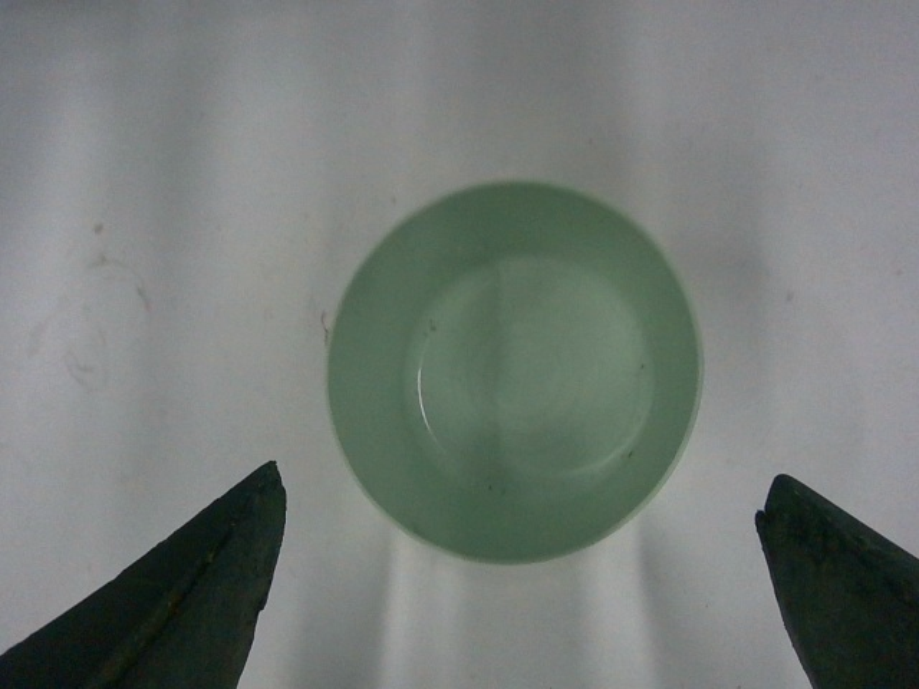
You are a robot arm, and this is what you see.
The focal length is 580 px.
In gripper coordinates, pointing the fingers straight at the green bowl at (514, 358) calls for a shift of 0.5cm to the right and 4.2cm down.
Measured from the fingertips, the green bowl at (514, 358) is 12.3cm away.
